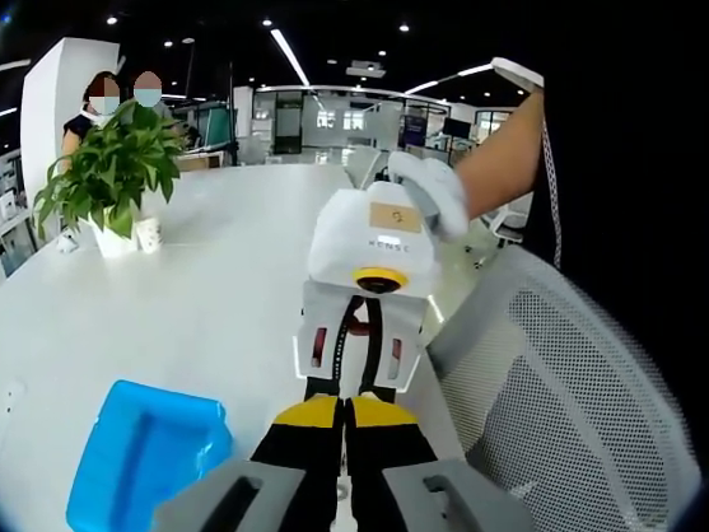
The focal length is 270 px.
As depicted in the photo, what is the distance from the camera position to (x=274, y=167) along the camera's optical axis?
1.454 m

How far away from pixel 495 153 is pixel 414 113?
6213 mm

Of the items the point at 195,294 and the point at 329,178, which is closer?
the point at 195,294

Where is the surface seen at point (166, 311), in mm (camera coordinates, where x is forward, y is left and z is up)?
(323, 279, -65)

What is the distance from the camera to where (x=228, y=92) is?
1.389m

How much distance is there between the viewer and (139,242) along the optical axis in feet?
1.544

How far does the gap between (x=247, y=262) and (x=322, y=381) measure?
362mm

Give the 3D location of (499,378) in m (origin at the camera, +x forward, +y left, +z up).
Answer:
(0.238, -0.156, -0.118)

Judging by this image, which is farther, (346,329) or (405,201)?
(346,329)

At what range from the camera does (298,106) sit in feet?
16.483

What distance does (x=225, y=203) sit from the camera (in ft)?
2.599

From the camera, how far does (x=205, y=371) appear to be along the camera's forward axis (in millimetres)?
249

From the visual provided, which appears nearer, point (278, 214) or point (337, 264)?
point (337, 264)

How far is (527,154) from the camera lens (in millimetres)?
238

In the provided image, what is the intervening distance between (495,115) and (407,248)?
6597 millimetres

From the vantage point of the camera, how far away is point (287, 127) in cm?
521.4

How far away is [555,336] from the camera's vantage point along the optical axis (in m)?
0.198

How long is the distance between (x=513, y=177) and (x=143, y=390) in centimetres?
42.9

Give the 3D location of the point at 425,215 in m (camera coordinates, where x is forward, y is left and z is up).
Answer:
(0.131, -0.036, 0.026)

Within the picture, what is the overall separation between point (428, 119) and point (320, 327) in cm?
642.4

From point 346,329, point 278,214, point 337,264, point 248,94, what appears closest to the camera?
point 337,264

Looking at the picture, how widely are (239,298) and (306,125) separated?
5917 millimetres

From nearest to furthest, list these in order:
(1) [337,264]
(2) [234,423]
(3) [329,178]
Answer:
(1) [337,264] → (2) [234,423] → (3) [329,178]
